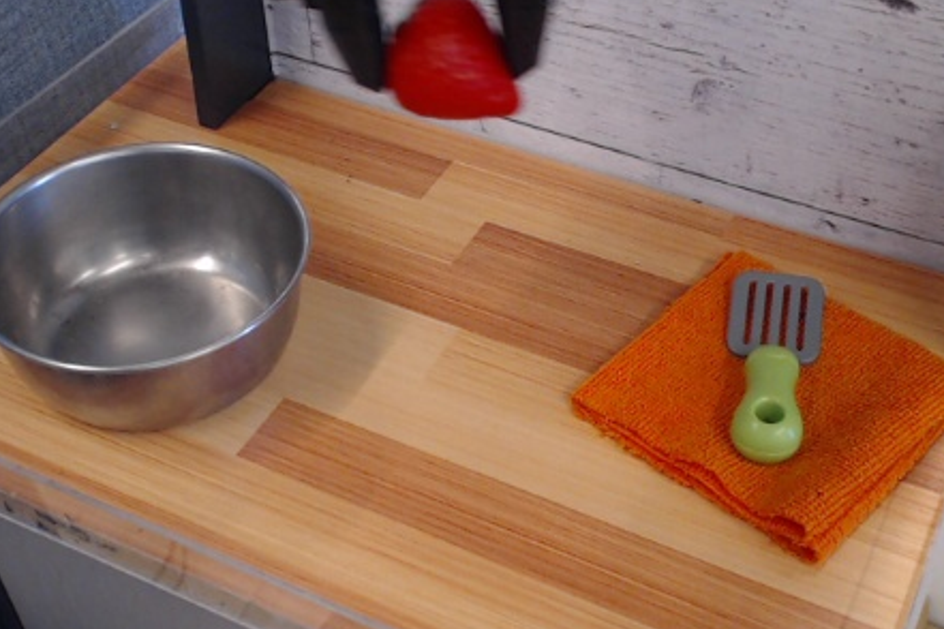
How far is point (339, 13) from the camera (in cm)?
38.7
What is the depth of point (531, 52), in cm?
40.9
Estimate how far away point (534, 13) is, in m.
0.39
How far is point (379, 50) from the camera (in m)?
0.42
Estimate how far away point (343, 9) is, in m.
0.39
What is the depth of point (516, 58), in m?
0.41
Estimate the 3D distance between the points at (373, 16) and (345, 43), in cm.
1.9
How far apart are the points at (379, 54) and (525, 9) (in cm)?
5.6
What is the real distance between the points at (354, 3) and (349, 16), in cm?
0.6
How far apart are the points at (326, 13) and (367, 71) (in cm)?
3.0
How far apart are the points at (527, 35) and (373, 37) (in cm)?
4.8
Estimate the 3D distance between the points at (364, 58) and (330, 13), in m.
0.02
